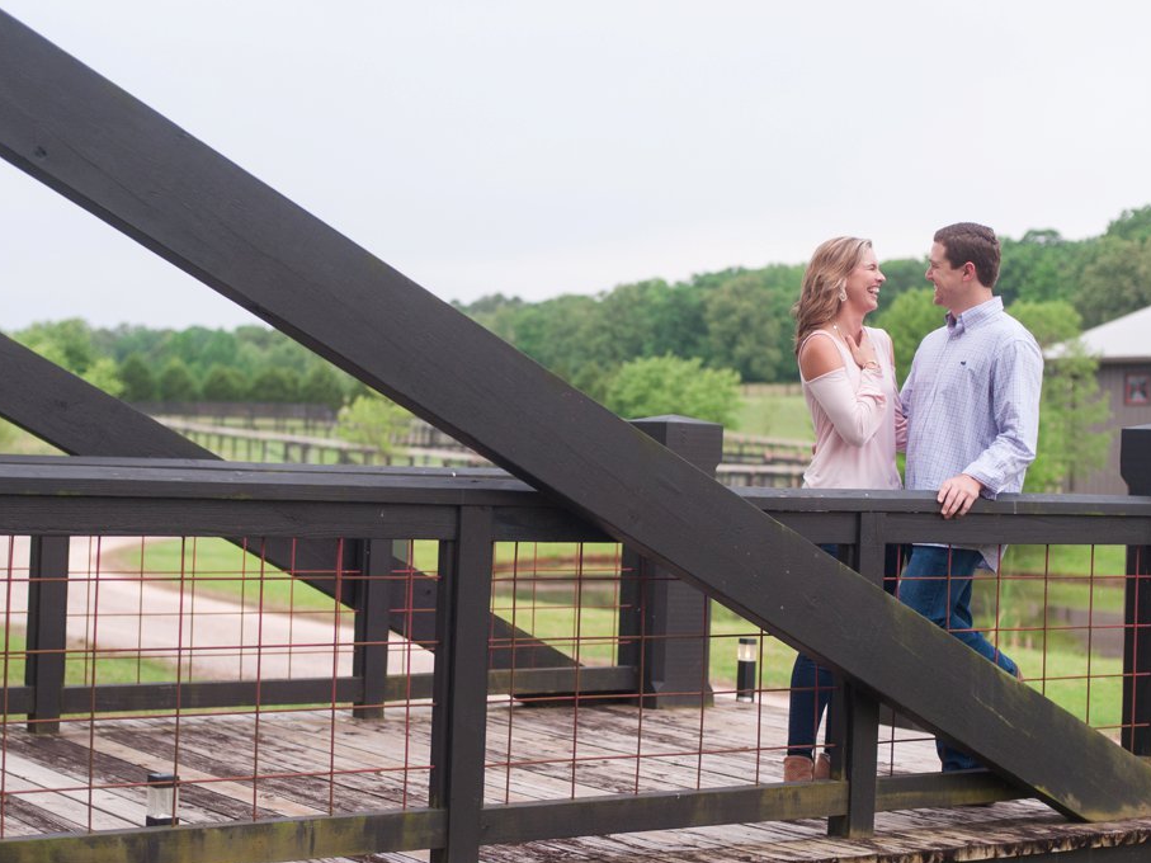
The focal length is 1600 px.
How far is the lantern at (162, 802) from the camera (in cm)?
336.7
